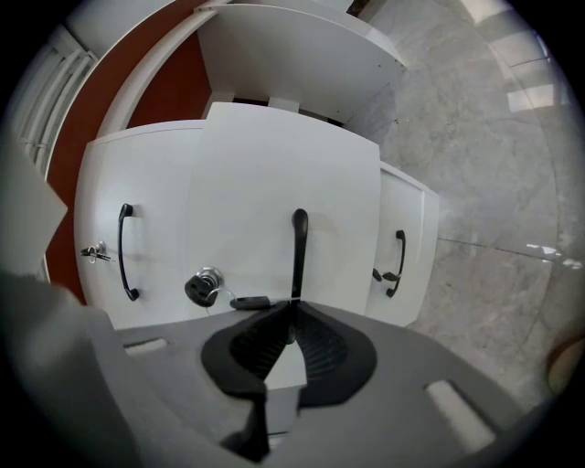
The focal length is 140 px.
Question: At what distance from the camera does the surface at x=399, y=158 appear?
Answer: 354 mm.

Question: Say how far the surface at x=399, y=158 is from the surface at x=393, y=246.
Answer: 358 mm.

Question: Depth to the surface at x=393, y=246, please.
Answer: 201 mm.

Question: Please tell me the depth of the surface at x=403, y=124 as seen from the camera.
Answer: 319 mm.

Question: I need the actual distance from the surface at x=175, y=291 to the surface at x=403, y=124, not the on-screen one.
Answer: 695 mm.

